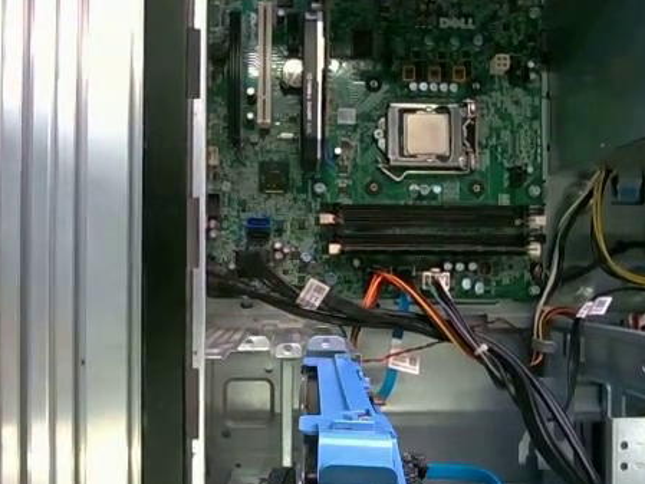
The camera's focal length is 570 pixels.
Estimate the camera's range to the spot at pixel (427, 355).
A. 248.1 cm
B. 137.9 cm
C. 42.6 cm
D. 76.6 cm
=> C
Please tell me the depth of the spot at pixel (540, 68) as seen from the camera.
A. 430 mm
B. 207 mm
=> A
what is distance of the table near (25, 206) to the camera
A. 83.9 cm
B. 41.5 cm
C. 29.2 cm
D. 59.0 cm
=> B
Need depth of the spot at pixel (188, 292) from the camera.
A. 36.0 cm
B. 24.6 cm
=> B
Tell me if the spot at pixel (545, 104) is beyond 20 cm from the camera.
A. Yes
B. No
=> A
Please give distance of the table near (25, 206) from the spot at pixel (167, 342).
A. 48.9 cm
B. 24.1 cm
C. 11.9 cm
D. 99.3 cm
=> B
